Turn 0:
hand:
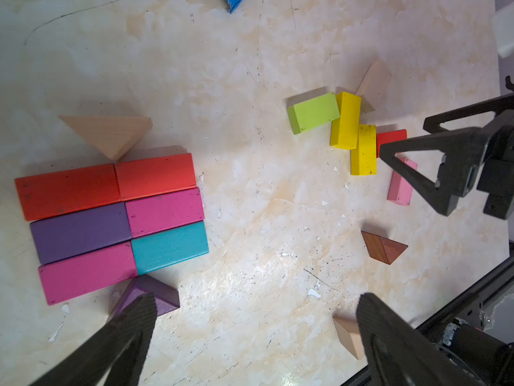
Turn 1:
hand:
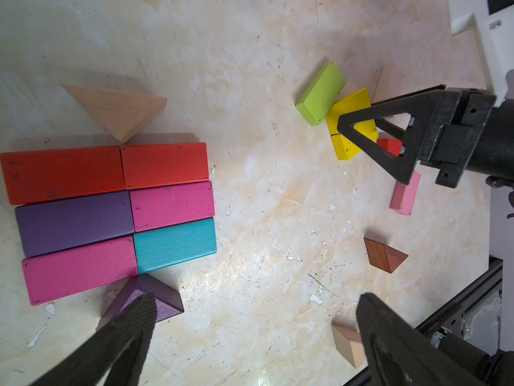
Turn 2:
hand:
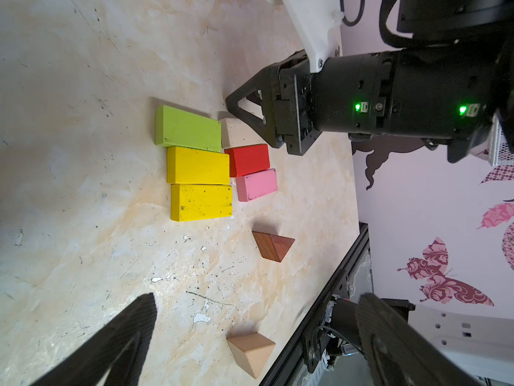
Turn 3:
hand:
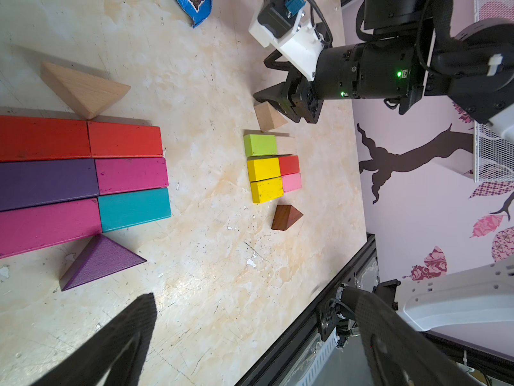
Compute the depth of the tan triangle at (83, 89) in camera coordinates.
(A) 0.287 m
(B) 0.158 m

B

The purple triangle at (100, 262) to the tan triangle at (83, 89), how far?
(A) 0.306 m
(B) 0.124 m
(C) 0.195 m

B

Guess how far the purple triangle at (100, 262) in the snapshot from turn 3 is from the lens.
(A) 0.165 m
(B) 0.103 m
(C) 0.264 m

A

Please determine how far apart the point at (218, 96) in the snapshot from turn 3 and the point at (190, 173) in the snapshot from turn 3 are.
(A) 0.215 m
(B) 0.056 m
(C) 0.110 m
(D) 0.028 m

C

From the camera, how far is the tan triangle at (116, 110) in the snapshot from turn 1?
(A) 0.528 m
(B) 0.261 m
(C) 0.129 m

C

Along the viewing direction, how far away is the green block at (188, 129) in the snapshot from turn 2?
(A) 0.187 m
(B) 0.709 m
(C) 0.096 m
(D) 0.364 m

A

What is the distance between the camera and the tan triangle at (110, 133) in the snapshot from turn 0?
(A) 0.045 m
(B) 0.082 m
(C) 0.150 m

C

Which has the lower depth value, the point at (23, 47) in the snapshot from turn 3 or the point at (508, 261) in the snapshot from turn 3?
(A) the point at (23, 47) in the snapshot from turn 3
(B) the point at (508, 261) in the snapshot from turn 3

A

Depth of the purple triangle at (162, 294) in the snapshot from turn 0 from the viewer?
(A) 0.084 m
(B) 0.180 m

B

